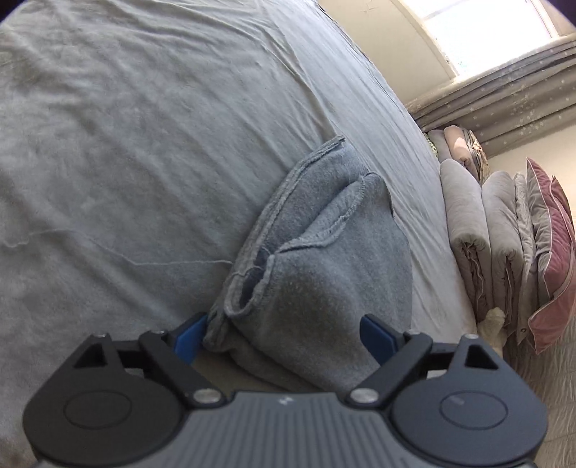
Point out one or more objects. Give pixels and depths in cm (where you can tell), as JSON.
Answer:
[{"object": "loose thread", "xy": [144, 264]}, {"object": "soft toy", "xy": [493, 320], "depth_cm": 64.2}, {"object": "grey knit garment", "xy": [324, 252]}, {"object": "grey bed sheet", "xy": [126, 162], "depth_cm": 13.0}]

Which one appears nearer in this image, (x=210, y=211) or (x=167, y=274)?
(x=167, y=274)

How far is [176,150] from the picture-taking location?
158 millimetres

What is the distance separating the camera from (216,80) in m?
0.209

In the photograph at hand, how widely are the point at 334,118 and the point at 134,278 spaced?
14.22 inches

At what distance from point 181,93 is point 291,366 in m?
0.211

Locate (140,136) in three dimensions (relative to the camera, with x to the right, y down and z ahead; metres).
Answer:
(-0.092, -0.074, 0.141)

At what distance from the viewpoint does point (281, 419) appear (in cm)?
5.2

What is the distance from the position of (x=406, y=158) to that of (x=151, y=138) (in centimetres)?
64.9

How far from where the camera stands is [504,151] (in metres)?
1.707

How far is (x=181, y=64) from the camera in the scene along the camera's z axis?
0.183 metres

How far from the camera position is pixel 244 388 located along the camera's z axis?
135 mm

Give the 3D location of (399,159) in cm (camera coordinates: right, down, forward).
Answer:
(26.3, -22.0, 56.2)

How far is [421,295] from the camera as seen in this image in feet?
1.271

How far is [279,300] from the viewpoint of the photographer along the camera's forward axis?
5.28 inches

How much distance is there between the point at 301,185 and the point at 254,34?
284 mm

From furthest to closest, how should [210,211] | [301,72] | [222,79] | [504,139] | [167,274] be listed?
[504,139], [301,72], [222,79], [210,211], [167,274]

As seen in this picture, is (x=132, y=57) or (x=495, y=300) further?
(x=495, y=300)
